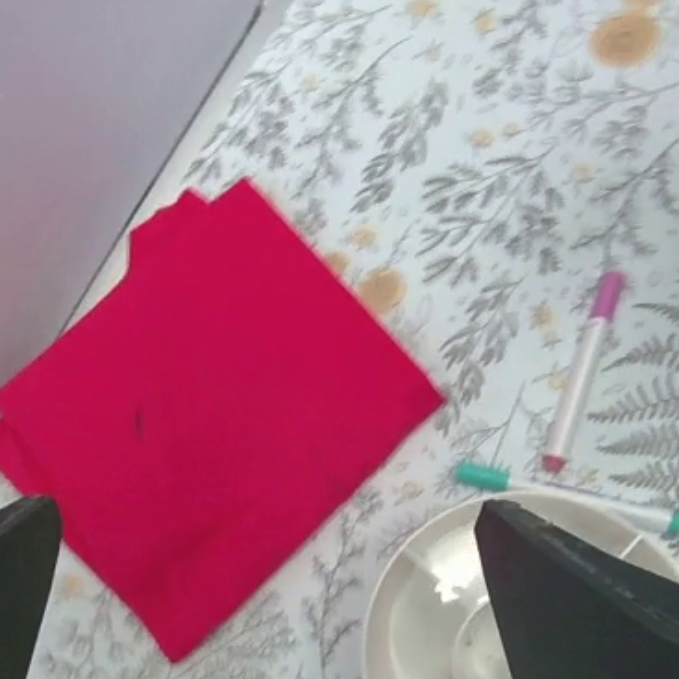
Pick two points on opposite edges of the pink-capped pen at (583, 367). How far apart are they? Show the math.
Real size ≈ 12.3 cm
Edges: (550, 470), (615, 271)
Size in the image = √((615 - 550)² + (470 - 271)²) = 209 px
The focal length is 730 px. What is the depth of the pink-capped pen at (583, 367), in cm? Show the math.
Distance from the camera = focal length × real size / size in the image = 730 × 12.3 / 209 = 43.0 cm
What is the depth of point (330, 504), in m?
0.438
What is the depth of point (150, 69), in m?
0.509
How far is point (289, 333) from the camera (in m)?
0.465
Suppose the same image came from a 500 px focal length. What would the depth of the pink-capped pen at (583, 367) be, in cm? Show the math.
Distance from the camera = focal length × real size / size in the image = 500 × 12.3 / 209 = 29.4 cm
